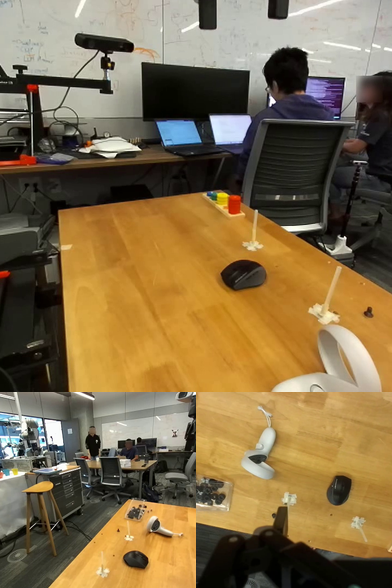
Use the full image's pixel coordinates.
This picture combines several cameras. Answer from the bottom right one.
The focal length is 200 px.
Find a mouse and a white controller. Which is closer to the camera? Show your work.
Mouse: pixel (339, 490), depth ≈ 61.3 cm
White controller: pixel (266, 446), depth ≈ 54.5 cm
Depths: 54.5 < 61.3
Closer to the camera: white controller
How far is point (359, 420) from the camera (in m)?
0.55
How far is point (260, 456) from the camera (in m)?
0.55
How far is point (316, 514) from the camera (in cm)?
67.4
